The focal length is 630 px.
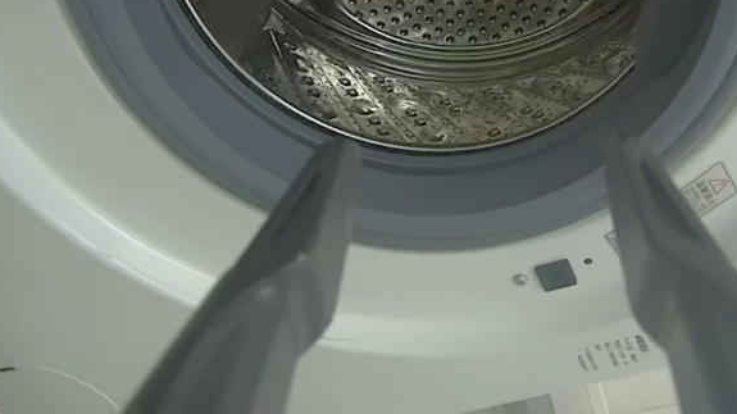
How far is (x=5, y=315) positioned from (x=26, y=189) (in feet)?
0.40

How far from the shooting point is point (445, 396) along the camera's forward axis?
0.46 meters

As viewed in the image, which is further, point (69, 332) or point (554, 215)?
point (69, 332)

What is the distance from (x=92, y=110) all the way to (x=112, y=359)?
19.4 cm

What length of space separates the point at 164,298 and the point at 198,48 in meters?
0.16

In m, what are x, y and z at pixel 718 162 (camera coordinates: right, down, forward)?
(0.192, -0.022, 0.320)

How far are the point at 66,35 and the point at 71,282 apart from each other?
164 mm

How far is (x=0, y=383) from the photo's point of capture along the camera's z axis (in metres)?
0.53

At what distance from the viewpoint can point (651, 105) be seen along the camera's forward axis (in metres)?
0.32

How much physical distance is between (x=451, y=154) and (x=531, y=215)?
79 millimetres

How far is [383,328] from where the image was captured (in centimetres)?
43.8

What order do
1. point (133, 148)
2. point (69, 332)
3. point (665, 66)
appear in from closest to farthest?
point (665, 66) < point (133, 148) < point (69, 332)

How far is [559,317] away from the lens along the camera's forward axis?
407mm

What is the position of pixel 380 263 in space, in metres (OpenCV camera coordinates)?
(0.008, 0.035, 0.413)

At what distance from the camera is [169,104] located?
35.6cm

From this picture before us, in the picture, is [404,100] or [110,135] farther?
[404,100]

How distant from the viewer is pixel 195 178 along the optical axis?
0.39 m

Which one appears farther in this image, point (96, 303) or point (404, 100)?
point (404, 100)

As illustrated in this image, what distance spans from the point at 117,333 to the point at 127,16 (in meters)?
0.23

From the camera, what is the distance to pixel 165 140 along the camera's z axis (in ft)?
1.21

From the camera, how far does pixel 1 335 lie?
1.592 ft

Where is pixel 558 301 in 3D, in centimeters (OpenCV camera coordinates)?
(12.2, 6.3, 40.6)

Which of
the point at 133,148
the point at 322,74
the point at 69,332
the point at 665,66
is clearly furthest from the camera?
the point at 322,74
